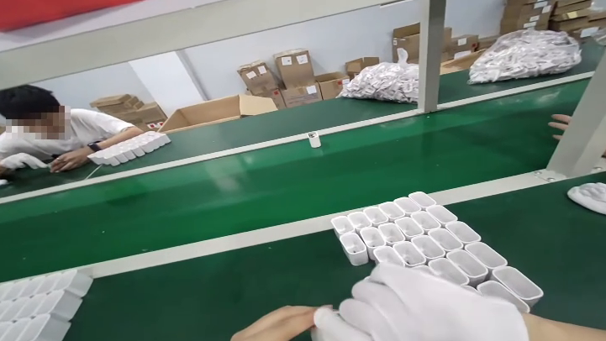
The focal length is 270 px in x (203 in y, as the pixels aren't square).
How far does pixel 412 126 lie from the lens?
0.776 m

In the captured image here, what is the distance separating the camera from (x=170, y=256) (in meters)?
0.475

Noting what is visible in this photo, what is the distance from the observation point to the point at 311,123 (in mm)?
1022

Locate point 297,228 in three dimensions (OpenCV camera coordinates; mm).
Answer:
(-10, 130, 463)

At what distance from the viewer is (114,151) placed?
3.235 ft

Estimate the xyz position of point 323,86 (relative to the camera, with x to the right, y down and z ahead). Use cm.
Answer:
(24.8, -137.4, 328.5)

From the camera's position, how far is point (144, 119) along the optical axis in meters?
3.976

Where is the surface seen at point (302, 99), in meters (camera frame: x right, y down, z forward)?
(-0.003, -1.098, 3.100)

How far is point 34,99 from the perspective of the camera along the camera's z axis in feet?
3.021

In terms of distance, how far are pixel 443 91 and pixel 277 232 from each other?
0.875 meters

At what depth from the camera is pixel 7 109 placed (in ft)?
2.921

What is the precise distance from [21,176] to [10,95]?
0.575m

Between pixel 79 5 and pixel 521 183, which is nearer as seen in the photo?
pixel 79 5

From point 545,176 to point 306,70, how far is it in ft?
10.088

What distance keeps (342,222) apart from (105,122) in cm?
128.3

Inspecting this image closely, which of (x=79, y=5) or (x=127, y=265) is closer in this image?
(x=79, y=5)

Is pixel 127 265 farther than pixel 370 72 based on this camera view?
No

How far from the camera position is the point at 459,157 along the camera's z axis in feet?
2.087

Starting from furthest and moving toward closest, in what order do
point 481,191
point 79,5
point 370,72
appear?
point 370,72, point 481,191, point 79,5

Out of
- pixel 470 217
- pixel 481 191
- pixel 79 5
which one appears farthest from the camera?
pixel 481 191

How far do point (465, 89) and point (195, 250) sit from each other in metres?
1.052

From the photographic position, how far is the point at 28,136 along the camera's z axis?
104.9 centimetres

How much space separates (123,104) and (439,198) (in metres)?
4.598
